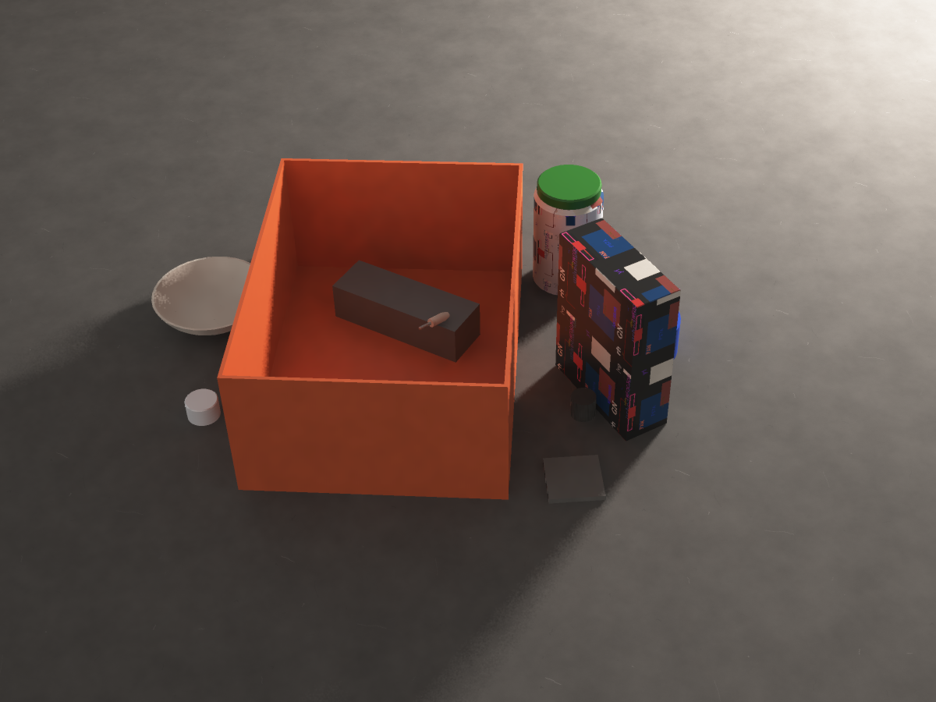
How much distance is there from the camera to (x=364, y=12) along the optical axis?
92.72 inches

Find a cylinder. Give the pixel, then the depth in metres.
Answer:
(202, 407), 1.612 metres

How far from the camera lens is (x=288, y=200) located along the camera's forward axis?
1762 mm

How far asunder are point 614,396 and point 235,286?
21.01 inches

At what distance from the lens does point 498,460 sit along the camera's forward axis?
1.490 m

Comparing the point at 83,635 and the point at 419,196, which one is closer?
the point at 83,635

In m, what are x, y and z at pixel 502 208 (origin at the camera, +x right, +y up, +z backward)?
(0.044, 0.179, -1.755)

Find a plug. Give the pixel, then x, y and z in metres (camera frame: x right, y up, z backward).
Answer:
[436,320], at (-0.038, 0.037, -1.660)

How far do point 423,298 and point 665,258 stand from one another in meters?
0.348

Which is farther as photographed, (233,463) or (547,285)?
(547,285)

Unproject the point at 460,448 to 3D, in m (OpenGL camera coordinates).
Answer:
(-0.008, -0.103, -1.481)

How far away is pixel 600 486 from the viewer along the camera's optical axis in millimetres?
1533

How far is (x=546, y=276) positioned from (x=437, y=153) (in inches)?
14.17

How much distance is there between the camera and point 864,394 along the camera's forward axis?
164.2 centimetres

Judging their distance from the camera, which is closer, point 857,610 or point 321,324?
point 857,610

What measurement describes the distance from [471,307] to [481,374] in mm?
83

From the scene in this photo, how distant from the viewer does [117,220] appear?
6.326 feet

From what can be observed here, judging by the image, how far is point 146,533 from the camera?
1.504 m

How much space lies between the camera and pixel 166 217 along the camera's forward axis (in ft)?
6.336
